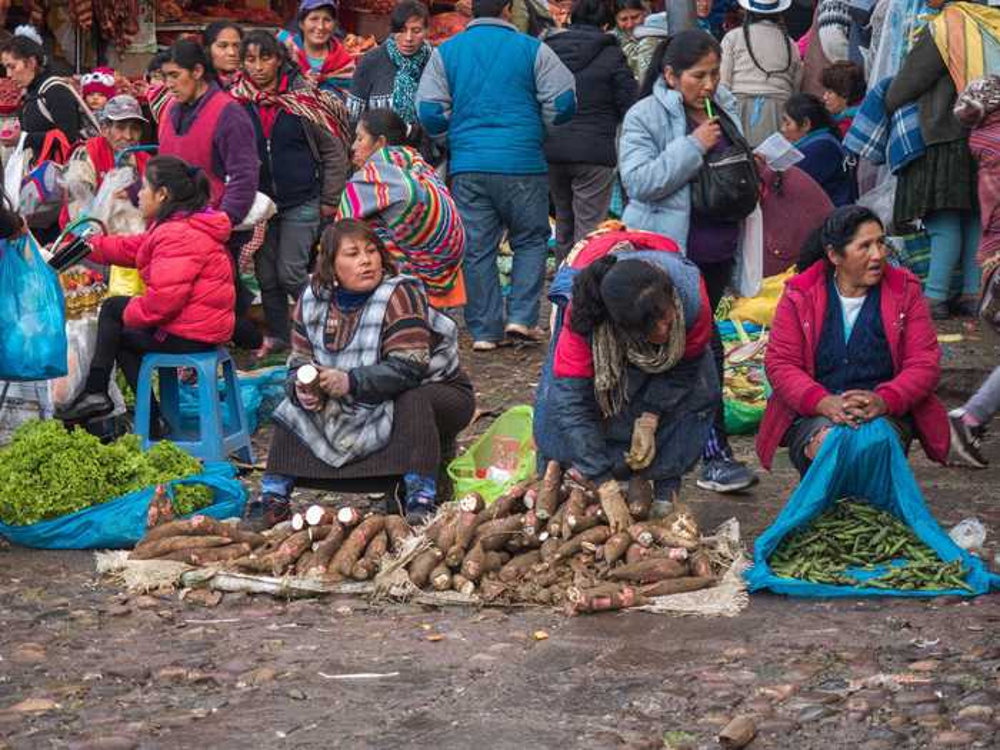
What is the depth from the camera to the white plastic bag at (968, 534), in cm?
635.5
